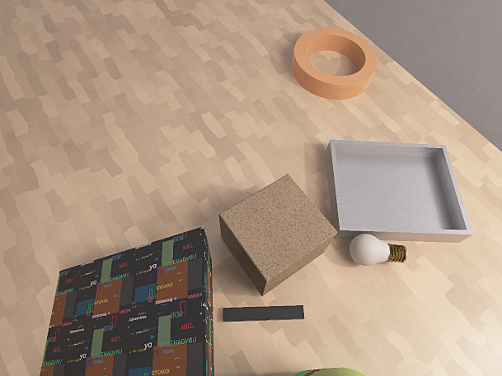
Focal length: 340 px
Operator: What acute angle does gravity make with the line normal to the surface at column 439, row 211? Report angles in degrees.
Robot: Around 0°.
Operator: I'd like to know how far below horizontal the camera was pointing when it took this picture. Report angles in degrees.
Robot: Around 60°.
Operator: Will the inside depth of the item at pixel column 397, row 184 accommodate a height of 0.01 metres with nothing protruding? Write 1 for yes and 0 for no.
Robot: 1
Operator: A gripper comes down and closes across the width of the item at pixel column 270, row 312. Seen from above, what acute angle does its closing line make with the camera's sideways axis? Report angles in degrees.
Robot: Around 85°.
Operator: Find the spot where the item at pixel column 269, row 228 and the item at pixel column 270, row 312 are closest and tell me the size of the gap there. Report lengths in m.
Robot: Around 0.01 metres.
